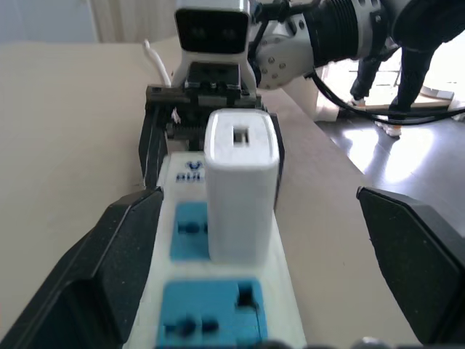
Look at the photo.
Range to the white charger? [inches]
4.0

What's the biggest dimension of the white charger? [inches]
2.5

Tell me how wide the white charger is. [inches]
0.9

